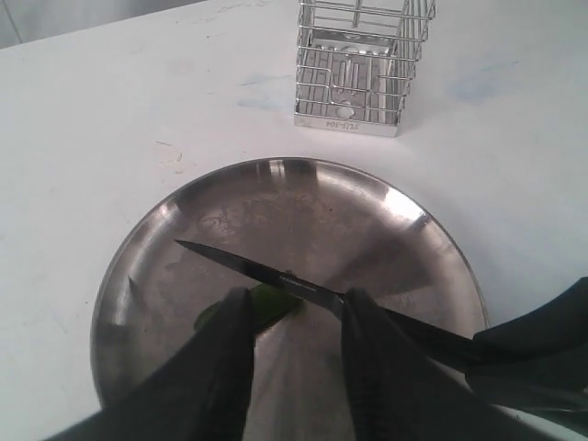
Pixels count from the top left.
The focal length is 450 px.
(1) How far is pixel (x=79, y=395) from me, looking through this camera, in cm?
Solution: Pixel (x=79, y=395) sits about 28 centimeters away.
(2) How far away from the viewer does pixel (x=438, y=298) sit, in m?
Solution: Close to 0.33 meters.
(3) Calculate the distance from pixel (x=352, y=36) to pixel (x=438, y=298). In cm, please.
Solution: About 32 centimeters.
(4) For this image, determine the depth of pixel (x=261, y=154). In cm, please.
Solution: About 41 centimeters from the camera.
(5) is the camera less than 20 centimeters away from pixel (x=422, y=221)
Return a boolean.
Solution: false
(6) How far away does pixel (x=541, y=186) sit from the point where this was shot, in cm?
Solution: Maybe 41 centimeters.
